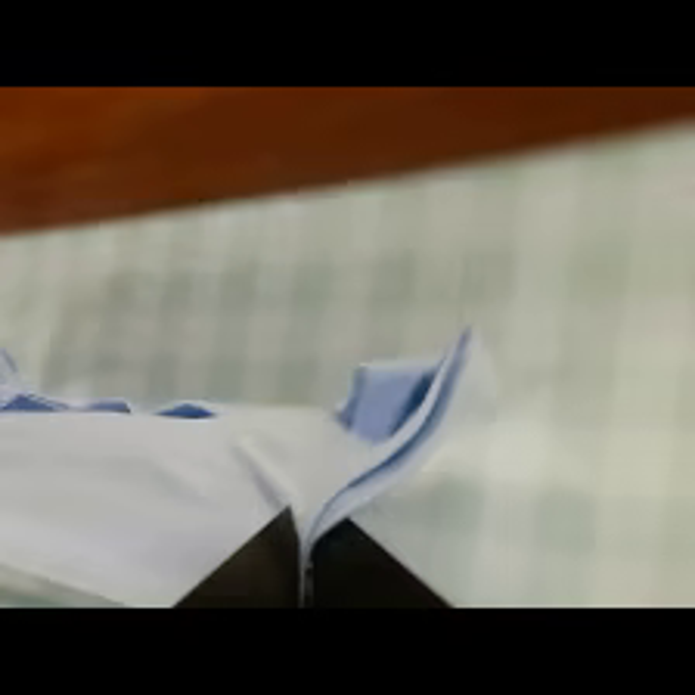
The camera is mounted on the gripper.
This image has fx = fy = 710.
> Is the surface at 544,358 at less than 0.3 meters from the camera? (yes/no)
no
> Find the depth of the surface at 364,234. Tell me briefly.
The camera is 0.566 meters from the surface at 364,234.
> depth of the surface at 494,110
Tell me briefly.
0.508 meters or so.
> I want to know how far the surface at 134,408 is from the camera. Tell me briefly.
The depth is 0.680 meters.
